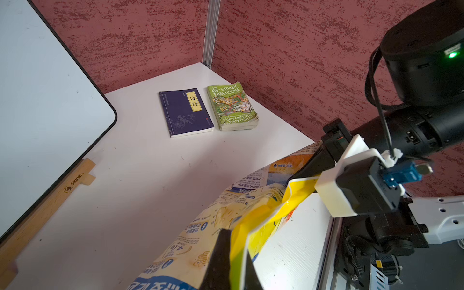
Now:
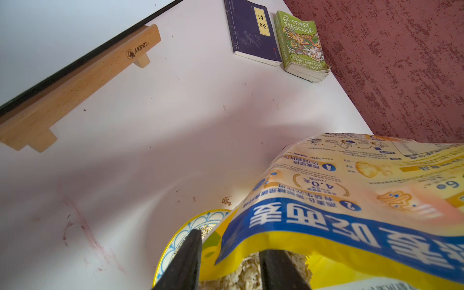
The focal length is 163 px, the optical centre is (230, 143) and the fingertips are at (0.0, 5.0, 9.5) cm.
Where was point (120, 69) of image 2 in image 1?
[62, 201]
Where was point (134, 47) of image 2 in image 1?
[70, 182]
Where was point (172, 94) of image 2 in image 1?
[115, 196]
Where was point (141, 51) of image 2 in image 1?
[80, 179]
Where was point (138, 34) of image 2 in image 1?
[73, 172]
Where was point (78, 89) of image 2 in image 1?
[24, 234]
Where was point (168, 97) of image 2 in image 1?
[111, 200]
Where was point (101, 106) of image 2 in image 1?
[54, 230]
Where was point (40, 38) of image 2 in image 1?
out of view
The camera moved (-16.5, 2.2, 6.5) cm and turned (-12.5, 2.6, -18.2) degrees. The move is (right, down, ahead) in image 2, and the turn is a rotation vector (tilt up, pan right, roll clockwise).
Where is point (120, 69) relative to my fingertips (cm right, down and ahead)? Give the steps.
Match in image 1: (62, 201)
Lens distortion: small
Corrected for the turn = (62, 201) rotated by (12.5, -2.6, 18.2) degrees = (45, 109)
Disparity in x = 45 - 120 = -75 px
Pixels from centre = 45 - 230 = -185 px
Depth = (focal length × move right - pixels from centre × move ahead) / disparity = (163 × (-16.5) - (-185) × 6.5) / (-75) = (-2689.5 - (-1202.5)) / (-75) = -1487 / (-75) = 19.8 cm
Right of the camera ≈ -13.3 cm
Down from the camera ≈ -8.4 cm
From the fingertips = (right, down, depth) - fingertips = (-13.3, -8.4, 19.8) - (0.0, 5.0, 9.5) = (-13.3, -13.4, 10.3) cm
Between the fingers? no
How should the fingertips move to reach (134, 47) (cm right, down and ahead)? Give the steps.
Match in image 1: (70, 182)
Lens distortion: small
Corrected for the turn = (70, 182) rotated by (12.5, -2.6, 18.2) degrees = (55, 92)
Disparity in x = 55 - 134 = -79 px
Pixels from centre = 55 - 230 = -175 px
Depth = (focal length × move right - pixels from centre × move ahead) / disparity = (163 × (-16.5) - (-175) × 6.5) / (-79) = (-2689.5 - (-1137.5)) / (-79) = -1552 / (-79) = 19.6 cm
Right of the camera ≈ -11.5 cm
Down from the camera ≈ -10.8 cm
From the fingertips = (right, down, depth) - fingertips = (-11.5, -10.8, 19.6) - (0.0, 5.0, 9.5) = (-11.5, -15.8, 10.1) cm
Between the fingers? no
